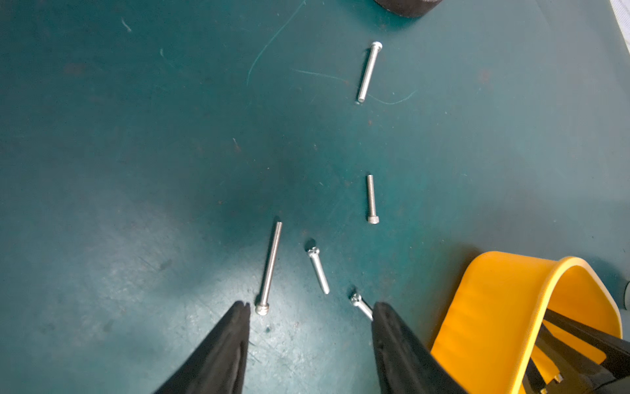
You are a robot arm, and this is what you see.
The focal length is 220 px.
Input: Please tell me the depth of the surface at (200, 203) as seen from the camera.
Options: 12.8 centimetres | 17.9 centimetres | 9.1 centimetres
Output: 12.8 centimetres
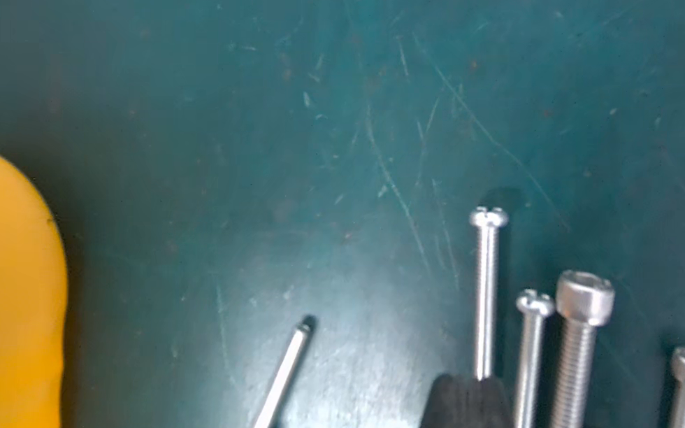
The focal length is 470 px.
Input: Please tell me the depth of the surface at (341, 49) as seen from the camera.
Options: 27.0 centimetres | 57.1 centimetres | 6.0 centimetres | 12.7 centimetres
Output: 12.7 centimetres
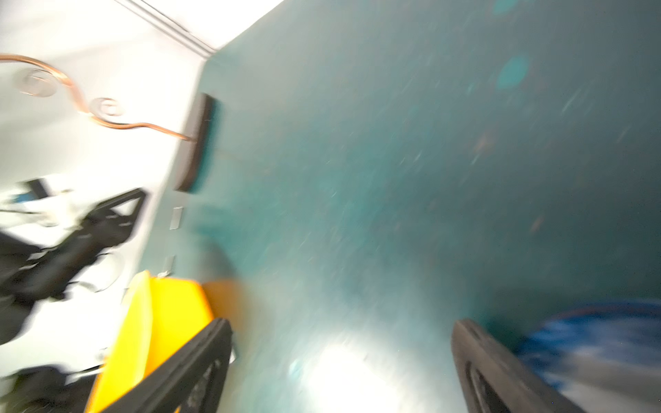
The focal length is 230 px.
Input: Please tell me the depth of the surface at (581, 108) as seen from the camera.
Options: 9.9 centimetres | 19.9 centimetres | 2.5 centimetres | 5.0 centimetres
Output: 9.9 centimetres
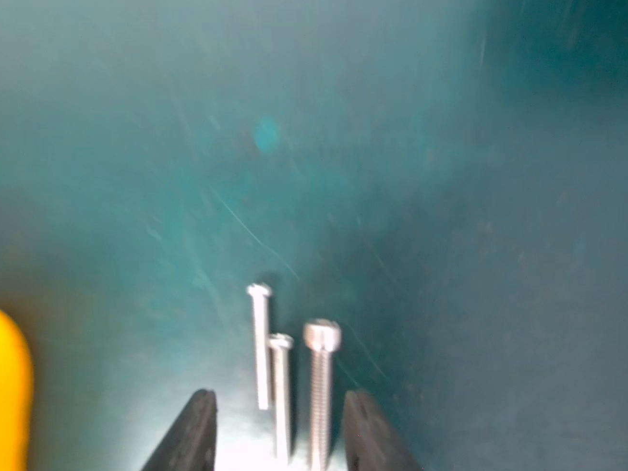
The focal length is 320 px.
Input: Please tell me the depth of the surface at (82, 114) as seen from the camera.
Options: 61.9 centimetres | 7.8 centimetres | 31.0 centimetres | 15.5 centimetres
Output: 15.5 centimetres
